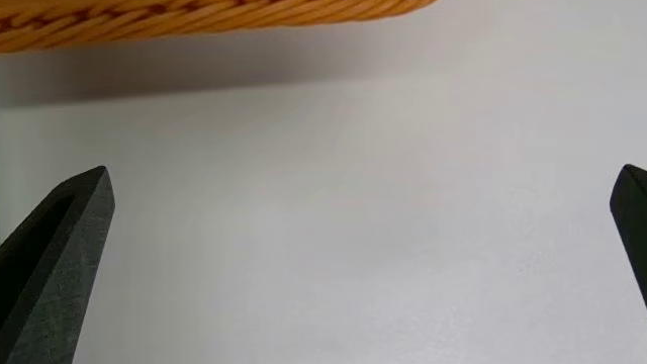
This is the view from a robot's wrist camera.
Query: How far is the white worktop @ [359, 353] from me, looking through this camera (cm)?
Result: 31.4 centimeters
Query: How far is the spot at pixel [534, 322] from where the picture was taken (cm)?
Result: 32.0 centimeters
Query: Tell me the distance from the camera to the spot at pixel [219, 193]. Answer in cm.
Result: 31.3 centimeters
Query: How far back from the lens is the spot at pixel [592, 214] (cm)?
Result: 32.3 centimeters
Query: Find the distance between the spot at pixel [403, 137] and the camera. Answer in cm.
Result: 31.9 centimeters
